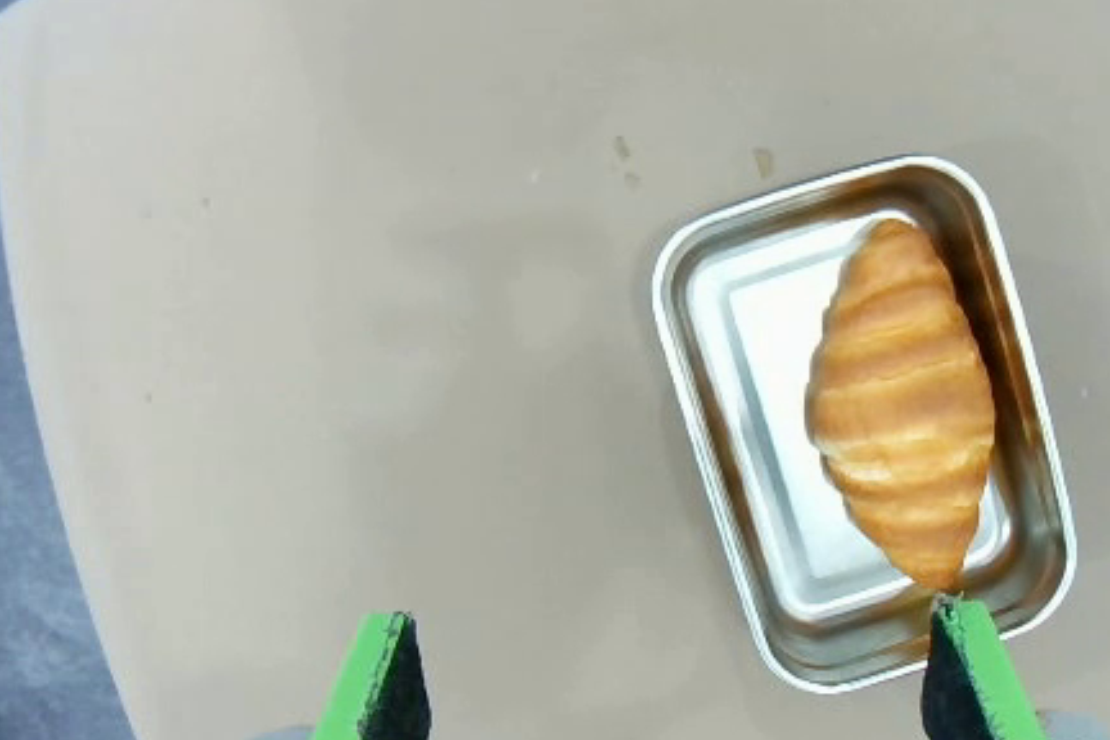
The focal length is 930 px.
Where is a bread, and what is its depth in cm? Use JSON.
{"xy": [898, 402], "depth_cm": 33.0}
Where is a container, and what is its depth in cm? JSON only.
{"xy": [743, 278], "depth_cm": 36.8}
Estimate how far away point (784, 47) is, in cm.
36.4
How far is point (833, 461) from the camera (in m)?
0.350
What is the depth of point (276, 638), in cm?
40.0
